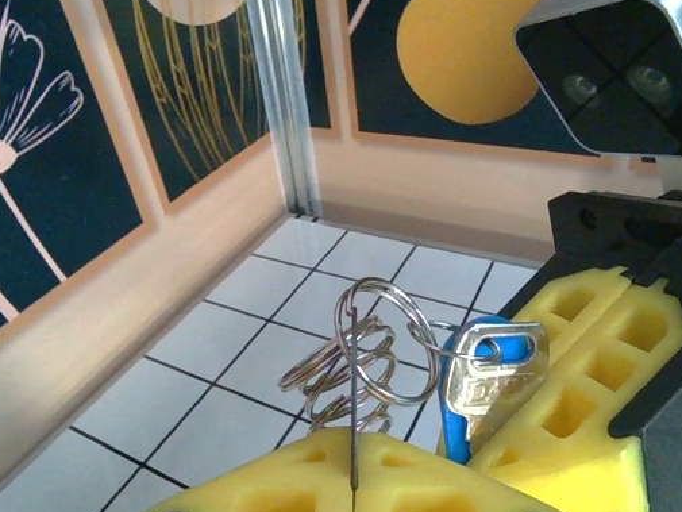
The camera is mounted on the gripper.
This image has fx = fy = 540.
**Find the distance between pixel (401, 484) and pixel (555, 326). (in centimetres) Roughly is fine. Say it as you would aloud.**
seven centimetres

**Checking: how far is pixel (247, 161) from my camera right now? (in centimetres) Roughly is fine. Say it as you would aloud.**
seventy-three centimetres

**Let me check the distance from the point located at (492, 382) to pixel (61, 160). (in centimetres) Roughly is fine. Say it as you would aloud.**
forty-eight centimetres

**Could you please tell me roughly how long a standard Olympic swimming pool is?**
50 metres

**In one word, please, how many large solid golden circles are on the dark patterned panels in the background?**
One

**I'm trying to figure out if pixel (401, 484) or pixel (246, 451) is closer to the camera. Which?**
pixel (401, 484)

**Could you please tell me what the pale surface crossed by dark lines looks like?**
A white tiled surface

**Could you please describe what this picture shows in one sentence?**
A robot gripper with yellow fingers is near some metal rings, with a blue and silver key-like item attached, above a white tiled surface bordered by decorated panels.

